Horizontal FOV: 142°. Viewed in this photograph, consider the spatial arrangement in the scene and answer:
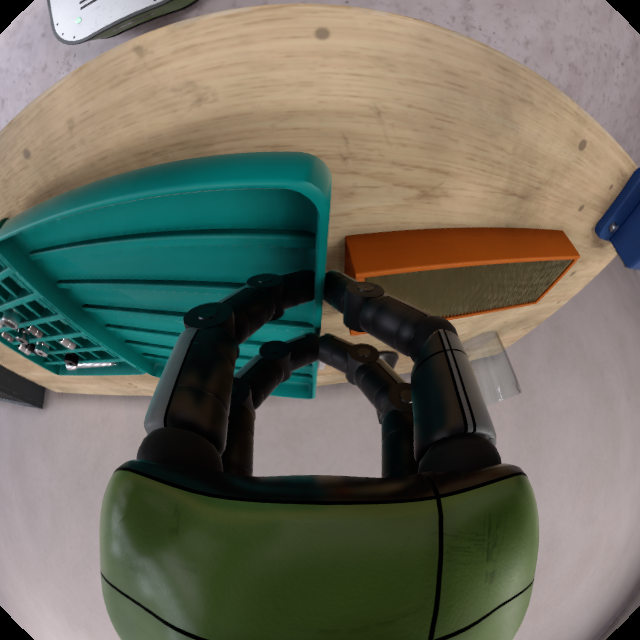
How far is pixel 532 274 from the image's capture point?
0.211 metres

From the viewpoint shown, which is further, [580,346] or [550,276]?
[580,346]

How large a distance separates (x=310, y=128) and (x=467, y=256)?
0.499ft

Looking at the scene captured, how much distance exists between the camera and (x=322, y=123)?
116mm

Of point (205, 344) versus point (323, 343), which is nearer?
point (205, 344)

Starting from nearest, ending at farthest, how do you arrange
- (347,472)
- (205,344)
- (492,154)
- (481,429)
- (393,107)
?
(481,429) → (205,344) → (393,107) → (492,154) → (347,472)

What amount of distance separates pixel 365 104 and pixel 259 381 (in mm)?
155

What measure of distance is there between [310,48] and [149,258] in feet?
0.479

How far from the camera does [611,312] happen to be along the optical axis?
0.806m

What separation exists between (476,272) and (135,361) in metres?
0.411

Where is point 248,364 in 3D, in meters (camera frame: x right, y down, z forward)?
(-0.033, 0.021, 0.116)

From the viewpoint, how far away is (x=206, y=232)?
0.108 m

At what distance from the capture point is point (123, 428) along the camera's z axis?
20.85 inches

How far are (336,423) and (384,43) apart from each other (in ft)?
2.098

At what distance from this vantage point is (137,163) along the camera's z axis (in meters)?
0.111

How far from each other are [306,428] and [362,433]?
0.134 m

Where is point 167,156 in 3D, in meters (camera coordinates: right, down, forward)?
(-0.092, -0.098, 0.114)

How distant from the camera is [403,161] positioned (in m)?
0.142

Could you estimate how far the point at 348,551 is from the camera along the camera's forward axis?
0.021 metres

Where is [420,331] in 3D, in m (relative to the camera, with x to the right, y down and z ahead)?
(0.033, 0.004, 0.081)

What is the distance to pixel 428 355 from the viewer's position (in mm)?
68

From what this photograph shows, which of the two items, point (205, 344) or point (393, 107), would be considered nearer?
point (205, 344)

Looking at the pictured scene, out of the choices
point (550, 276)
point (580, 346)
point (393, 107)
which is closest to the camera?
point (393, 107)
